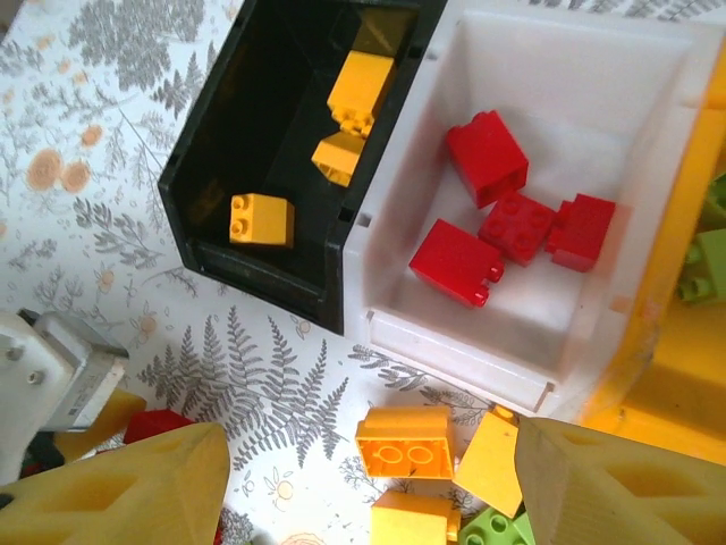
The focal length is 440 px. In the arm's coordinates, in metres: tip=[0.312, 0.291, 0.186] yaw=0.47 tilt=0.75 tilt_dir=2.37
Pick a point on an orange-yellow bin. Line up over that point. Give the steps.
Orange-yellow bin: pixel (681, 376)
Where the gripper would land: (452, 411)
Gap right in the image ≈ 0.113 m
Gap up in the image ≈ 0.015 m
Image right, in the arm's axes = (cos(yaw), sin(yaw)) = (cos(0.47), sin(0.47)) = (0.892, 0.453)
Image up, in the arm's axes = (-sin(yaw), cos(yaw)) = (-0.453, 0.892)
Move = gap right * image right + gap up * image up = 0.113 * (0.892, 0.453) + 0.015 * (-0.453, 0.892) = (0.094, 0.065) m
Target = tip + move = (0.312, 0.291) + (0.094, 0.065) = (0.406, 0.356) m
Length of the move = sqrt(0.094^2 + 0.065^2) = 0.114 m
Lined up before moving (within 0.02 m)? 0.114 >= 0.02, so no
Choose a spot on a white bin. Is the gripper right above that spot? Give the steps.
White bin: pixel (454, 353)
Where the gripper would land: (452, 411)
Gap right in the image ≈ 0.005 m
Gap up in the image ≈ 0.028 m
Image right, in the arm's axes = (cos(yaw), sin(yaw)) = (cos(0.47), sin(0.47)) = (0.892, 0.453)
Image up, in the arm's axes = (-sin(yaw), cos(yaw)) = (-0.453, 0.892)
Move = gap right * image right + gap up * image up = 0.005 * (0.892, 0.453) + 0.028 * (-0.453, 0.892) = (-0.008, 0.027) m
Target = tip + move = (0.312, 0.291) + (-0.008, 0.027) = (0.304, 0.318) m
Length of the move = sqrt((-0.008)^2 + 0.027^2) = 0.028 m
Lined up (within 0.02 m)? 0.028 >= 0.02, so no
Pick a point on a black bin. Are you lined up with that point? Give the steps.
Black bin: pixel (267, 285)
Where the gripper would land: (452, 411)
Gap right in the image ≈ -0.101 m
Gap up in the image ≈ 0.071 m
Image right, in the arm's axes = (cos(yaw), sin(yaw)) = (cos(0.47), sin(0.47)) = (0.892, 0.453)
Image up, in the arm's axes = (-sin(yaw), cos(yaw)) = (-0.453, 0.892)
Move = gap right * image right + gap up * image up = -0.101 * (0.892, 0.453) + 0.071 * (-0.453, 0.892) = (-0.122, 0.018) m
Target = tip + move = (0.312, 0.291) + (-0.122, 0.018) = (0.190, 0.309) m
Length of the move = sqrt((-0.122)^2 + 0.018^2) = 0.123 m
Lined up (within 0.02 m)? 0.123 >= 0.02, so no
